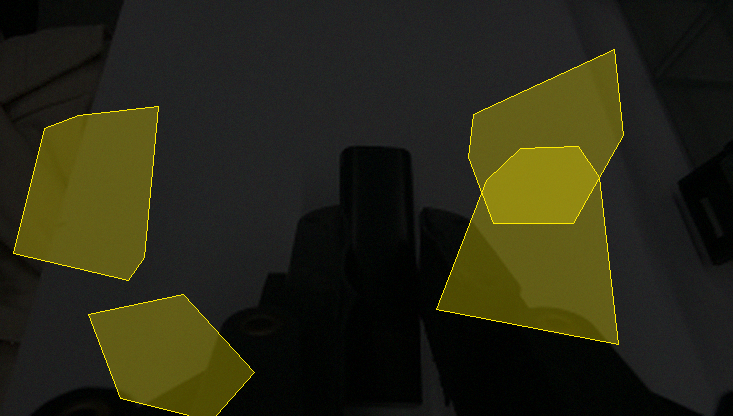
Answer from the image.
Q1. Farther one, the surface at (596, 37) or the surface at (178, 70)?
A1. The surface at (596, 37)

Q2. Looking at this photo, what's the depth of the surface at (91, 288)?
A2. 4.7 inches

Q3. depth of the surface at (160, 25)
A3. 6.5 inches

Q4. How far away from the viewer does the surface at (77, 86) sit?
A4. 9.0 inches

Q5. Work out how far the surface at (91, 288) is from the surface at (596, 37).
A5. 7.5 inches

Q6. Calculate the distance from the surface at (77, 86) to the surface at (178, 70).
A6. 4.2 inches

